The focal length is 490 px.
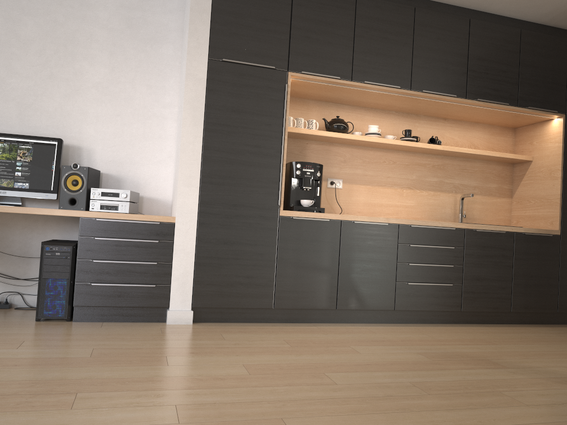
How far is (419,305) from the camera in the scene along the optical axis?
3981 mm

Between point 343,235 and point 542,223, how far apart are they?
2098 millimetres

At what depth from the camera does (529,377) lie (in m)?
2.60

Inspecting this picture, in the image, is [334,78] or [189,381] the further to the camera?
[334,78]

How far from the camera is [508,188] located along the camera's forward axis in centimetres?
495

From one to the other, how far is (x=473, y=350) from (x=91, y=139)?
318 centimetres

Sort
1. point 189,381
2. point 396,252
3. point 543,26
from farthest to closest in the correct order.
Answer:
point 543,26 → point 396,252 → point 189,381

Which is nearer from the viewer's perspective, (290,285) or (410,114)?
(290,285)

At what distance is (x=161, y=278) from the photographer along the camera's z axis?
342cm

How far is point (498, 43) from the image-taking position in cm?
424

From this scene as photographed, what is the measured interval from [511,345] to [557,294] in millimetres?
1324

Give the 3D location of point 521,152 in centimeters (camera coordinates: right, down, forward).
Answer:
(237, -60, 489)

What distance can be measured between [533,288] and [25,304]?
4175 mm

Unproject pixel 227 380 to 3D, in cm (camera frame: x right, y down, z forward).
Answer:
(-25, 77, 225)

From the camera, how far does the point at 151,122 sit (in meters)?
3.99

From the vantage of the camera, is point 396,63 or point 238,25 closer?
point 238,25

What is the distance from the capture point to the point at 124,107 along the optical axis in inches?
155

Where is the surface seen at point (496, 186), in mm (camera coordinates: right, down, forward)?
(2132, -263, 4918)

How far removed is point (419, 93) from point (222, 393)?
2.95m

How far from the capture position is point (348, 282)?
3809 millimetres

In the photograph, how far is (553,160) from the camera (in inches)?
177

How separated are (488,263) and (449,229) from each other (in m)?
0.48

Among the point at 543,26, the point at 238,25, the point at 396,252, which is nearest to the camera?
the point at 238,25
